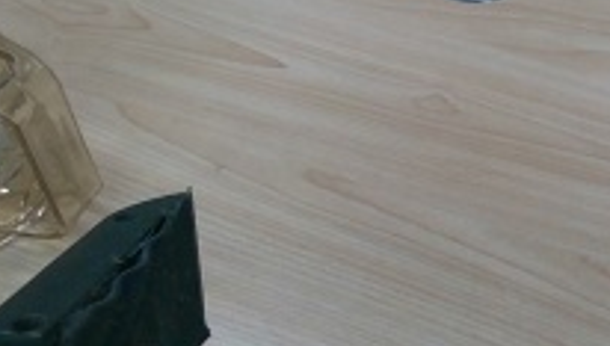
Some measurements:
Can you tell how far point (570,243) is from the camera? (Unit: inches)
Roughly 9.5 inches
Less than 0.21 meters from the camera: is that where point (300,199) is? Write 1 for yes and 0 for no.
0
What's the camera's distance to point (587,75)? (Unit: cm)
Roughly 29.4 centimeters
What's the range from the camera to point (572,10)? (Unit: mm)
Roughly 321 millimeters
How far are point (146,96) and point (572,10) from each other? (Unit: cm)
Roughly 21.6 centimeters
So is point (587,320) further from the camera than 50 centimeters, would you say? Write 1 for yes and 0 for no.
0
